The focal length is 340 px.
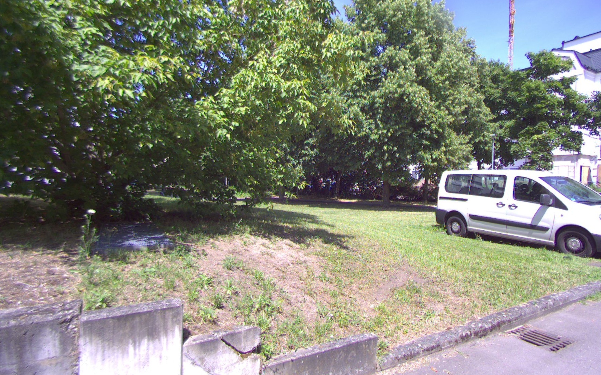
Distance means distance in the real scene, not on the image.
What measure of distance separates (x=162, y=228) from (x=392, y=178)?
13.8 metres

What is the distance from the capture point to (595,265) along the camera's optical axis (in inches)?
211

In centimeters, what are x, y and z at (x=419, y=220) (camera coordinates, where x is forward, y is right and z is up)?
(1172, 421, -111)

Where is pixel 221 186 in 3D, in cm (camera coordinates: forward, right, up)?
(627, -146, 1)

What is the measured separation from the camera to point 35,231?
4.12 meters

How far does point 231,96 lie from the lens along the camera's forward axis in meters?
4.56

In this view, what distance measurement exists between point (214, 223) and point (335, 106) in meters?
2.69

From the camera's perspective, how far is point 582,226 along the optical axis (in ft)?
22.1

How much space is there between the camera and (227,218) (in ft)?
21.0

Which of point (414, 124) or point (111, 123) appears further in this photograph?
point (414, 124)

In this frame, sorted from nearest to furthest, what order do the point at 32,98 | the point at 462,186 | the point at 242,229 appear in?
the point at 32,98 → the point at 242,229 → the point at 462,186

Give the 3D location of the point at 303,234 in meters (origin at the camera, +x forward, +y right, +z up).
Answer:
(5.77, 0.06, -0.78)

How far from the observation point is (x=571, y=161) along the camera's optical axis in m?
44.7

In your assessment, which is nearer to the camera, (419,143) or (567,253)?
(567,253)

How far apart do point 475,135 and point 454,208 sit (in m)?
14.9

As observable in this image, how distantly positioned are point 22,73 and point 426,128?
15.9 metres

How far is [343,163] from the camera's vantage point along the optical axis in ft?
61.3

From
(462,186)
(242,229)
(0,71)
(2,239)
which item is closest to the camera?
(0,71)

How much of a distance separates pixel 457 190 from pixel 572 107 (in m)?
17.5

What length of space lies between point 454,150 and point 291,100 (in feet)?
45.8

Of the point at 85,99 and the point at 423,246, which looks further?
the point at 423,246

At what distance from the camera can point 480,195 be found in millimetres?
8841

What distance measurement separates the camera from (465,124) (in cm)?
2310
